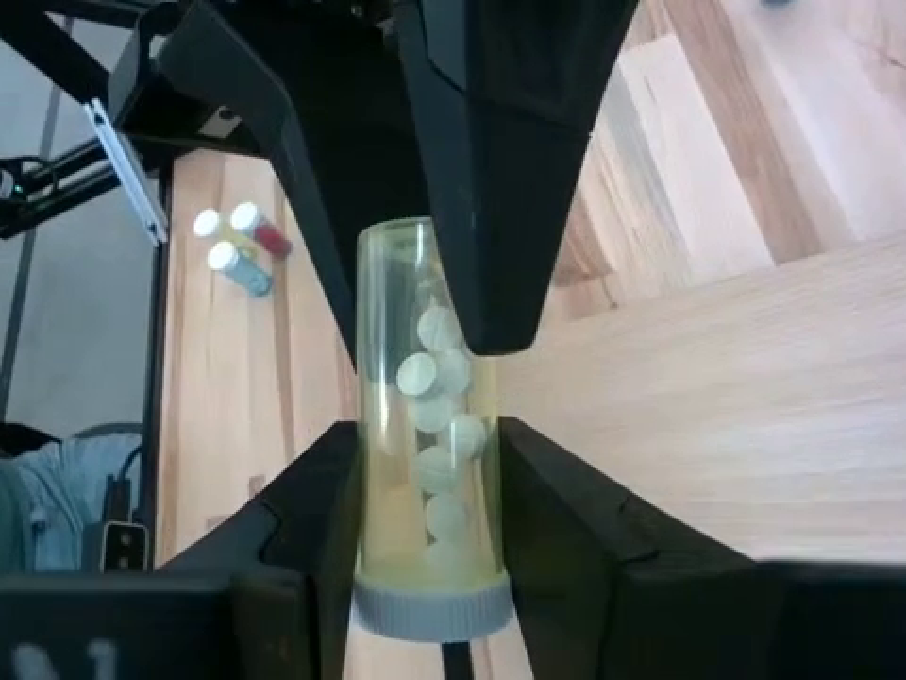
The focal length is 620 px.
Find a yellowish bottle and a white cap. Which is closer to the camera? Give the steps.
Yellowish bottle: pixel (433, 582), depth ~ 8.7 cm
White cap: pixel (206, 227), depth ~ 53.1 cm
Compare the depths: 8.7 < 53.1
Closer to the camera: yellowish bottle
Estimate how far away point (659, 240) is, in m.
0.413
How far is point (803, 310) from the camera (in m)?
0.321
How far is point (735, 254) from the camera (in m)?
0.389
